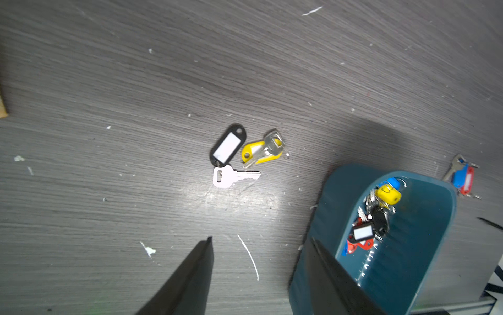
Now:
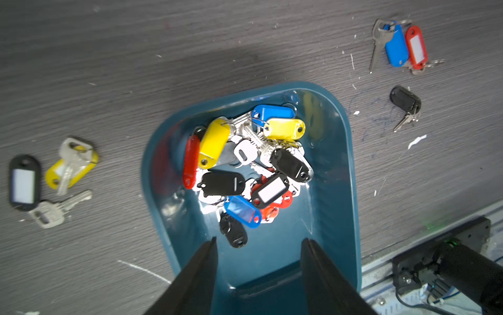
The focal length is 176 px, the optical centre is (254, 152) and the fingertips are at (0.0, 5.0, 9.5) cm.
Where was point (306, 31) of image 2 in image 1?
[425, 139]
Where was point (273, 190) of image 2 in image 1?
[363, 233]
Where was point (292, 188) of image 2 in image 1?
[375, 238]
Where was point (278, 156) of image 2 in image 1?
[378, 211]
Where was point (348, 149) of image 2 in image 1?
[443, 235]
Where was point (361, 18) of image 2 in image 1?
[452, 148]
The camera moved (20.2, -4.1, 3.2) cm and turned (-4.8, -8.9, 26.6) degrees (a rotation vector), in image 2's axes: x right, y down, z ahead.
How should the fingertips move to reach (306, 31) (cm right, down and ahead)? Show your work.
Match in image 1: (425, 139)
Lens distortion: small
Without the rotation = (425, 139) rotated by (4.8, 8.9, -26.6) degrees = (459, 21)
Disparity in x = 459 - 306 = 153 px
Pixels from centre = 459 - 254 = 205 px
Depth = (focal length * move right - pixels from centre * move ahead) / disparity = (176 * 20.2 - 205 * 3.2) / 153 = (3555.2 - 656) / 153 = 2899.2 / 153 = 18.9 cm
Right of the camera ≈ 5.6 cm
Down from the camera ≈ -12.2 cm
From the fingertips = (right, down, depth) - fingertips = (5.6, -12.2, 18.9) - (0.0, 5.0, 9.5) = (5.6, -17.2, 9.4) cm
Would the fingertips close on that exact spot? no
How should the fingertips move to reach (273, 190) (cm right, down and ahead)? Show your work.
Match in image 1: (363, 233)
Lens distortion: small
Without the rotation = (363, 233) rotated by (4.8, 8.9, -26.6) degrees = (427, 156)
Disparity in x = 427 - 273 = 154 px
Pixels from centre = 427 - 254 = 173 px
Depth = (focal length * move right - pixels from centre * move ahead) / disparity = (176 * 20.2 - 173 * 3.2) / 154 = (3555.2 - 553.6) / 154 = 3001.6 / 154 = 19.5 cm
Right of the camera ≈ 2.1 cm
Down from the camera ≈ 3.9 cm
From the fingertips = (right, down, depth) - fingertips = (2.1, 3.9, 19.5) - (0.0, 5.0, 9.5) = (2.1, -1.1, 10.0) cm
Would the fingertips close on that exact spot? no
